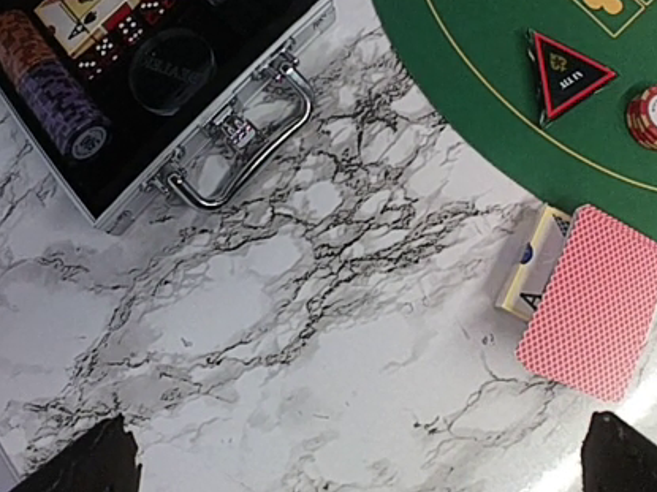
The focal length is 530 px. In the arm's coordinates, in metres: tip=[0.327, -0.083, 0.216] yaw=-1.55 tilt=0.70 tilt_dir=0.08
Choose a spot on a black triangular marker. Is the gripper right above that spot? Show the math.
Black triangular marker: at (569, 75)
Spot straight below the gripper: (376, 365)
Offset right in the image ≈ 0.129 m
Offset up in the image ≈ 0.172 m
Image right, in the arm's axes = (cos(yaw), sin(yaw)) = (cos(-1.55), sin(-1.55)) = (0.021, -1.000)
Image up, in the arm's axes = (-sin(yaw), cos(yaw)) = (1.000, 0.021)
Move = offset right · image right + offset up · image up = 0.129 · (0.021, -1.000) + 0.172 · (1.000, 0.021) = (0.175, -0.125) m
Target = tip + move = (0.327, -0.083) + (0.175, -0.125) = (0.502, -0.208) m
Length of the move = √(0.175² + (-0.125)²) = 0.215 m
Lined up (within 0.02 m)? 0.215 ≥ 0.02, so no
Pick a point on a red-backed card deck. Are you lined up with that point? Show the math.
Red-backed card deck: at (586, 336)
Spot straight below the gripper: (376, 365)
Offset right in the image ≈ 0.113 m
Offset up in the image ≈ 0.012 m
Image right, in the arm's axes = (cos(yaw), sin(yaw)) = (cos(-1.55), sin(-1.55)) = (0.021, -1.000)
Image up, in the arm's axes = (-sin(yaw), cos(yaw)) = (1.000, 0.021)
Move = offset right · image right + offset up · image up = 0.113 · (0.021, -1.000) + 0.012 · (1.000, 0.021) = (0.014, -0.113) m
Target = tip + move = (0.327, -0.083) + (0.014, -0.113) = (0.341, -0.196) m
Length of the move = √(0.014² + (-0.113)²) = 0.114 m
Lined up (within 0.02 m)? 0.114 ≥ 0.02, so no
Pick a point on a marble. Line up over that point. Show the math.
Marble: at (301, 348)
Spot straight below the gripper: (376, 365)
Offset right in the image ≈ -0.043 m
Offset up in the image ≈ 0.010 m
Image right, in the arm's axes = (cos(yaw), sin(yaw)) = (cos(-1.55), sin(-1.55)) = (0.021, -1.000)
Image up, in the arm's axes = (-sin(yaw), cos(yaw)) = (1.000, 0.021)
Move = offset right · image right + offset up · image up = -0.043 · (0.021, -1.000) + 0.010 · (1.000, 0.021) = (0.009, 0.043) m
Target = tip + move = (0.327, -0.083) + (0.009, 0.043) = (0.336, -0.040) m
Length of the move = √(0.009² + 0.043²) = 0.044 m
Lined up before the move (within 0.02 m)? 0.044 ≥ 0.02, so no
